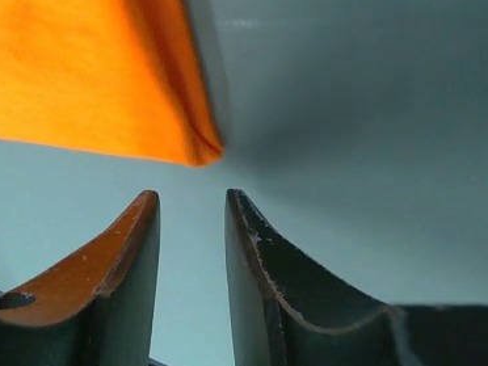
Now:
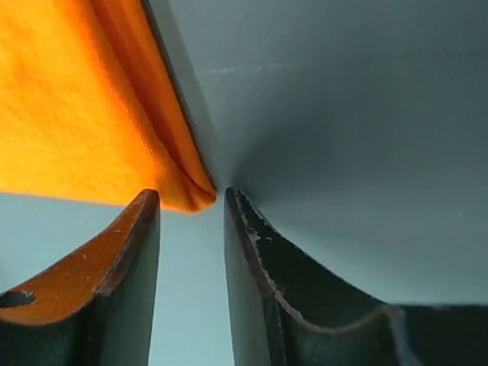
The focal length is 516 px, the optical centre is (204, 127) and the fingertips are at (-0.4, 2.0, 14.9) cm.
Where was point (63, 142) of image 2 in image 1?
[68, 88]
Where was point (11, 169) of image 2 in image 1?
[5, 115]
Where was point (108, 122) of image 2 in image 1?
[120, 69]
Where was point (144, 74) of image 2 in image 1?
[164, 20]
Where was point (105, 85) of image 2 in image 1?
[121, 30]
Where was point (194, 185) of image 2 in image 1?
[202, 140]
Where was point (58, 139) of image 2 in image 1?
[62, 85]
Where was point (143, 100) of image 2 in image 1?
[161, 48]
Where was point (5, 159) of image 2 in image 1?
[0, 103]
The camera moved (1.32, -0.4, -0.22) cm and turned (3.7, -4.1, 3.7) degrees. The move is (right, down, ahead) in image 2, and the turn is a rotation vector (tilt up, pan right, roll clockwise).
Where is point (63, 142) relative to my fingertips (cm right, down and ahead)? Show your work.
In image 1: (68, 88)
Lens distortion: small
Corrected for the turn = (68, 88) rotated by (-3.7, 4.1, -3.7) degrees = (106, 129)
Shift in x = 106 - 63 = 43 px
Pixels from centre = 106 - 204 = -98 px
Depth = (focal length · move right - pixels from centre · move ahead) / shift = (516 · 1.32 - (-98) · (-0.22)) / 43 = (681.12 - 21.56) / 43 = 659.56 / 43 = 15.3 cm
Right of the camera = (x - centre x) · depth / focal length = (63 - 204) · 15.3 / 516 = -4.2 cm
Down from the camera = (y - centre y) · depth / focal length = (142 - 127) · 15.3 / 516 = 0.4 cm
From the fingertips = (right, down, depth) - fingertips = (-4.2, 0.4, 15.3) - (-0.4, 2.0, 14.9) = (-3.8, -1.6, 0.4) cm
Between the fingers? maybe
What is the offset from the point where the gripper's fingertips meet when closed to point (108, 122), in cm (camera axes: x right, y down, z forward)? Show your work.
In image 1: (120, 69)
Lens distortion: small
Corrected for the turn = (120, 69) rotated by (-3.7, 4.1, -3.7) degrees = (155, 107)
Shift in x = 155 - 108 = 47 px
Pixels from centre = 155 - 204 = -49 px
Depth = (focal length · move right - pixels from centre · move ahead) / shift = (516 · 1.32 - (-49) · (-0.22)) / 47 = (681.12 - 10.78) / 47 = 670.34 / 47 = 14.3 cm
Right of the camera = (x - centre x) · depth / focal length = (108 - 204) · 14.3 / 516 = -2.7 cm
Down from the camera = (y - centre y) · depth / focal length = (122 - 127) · 14.3 / 516 = -0.1 cm
From the fingertips = (right, down, depth) - fingertips = (-2.7, -0.1, 14.3) - (-0.4, 2.0, 14.9) = (-2.3, -2.1, -0.6) cm
Between the fingers? no
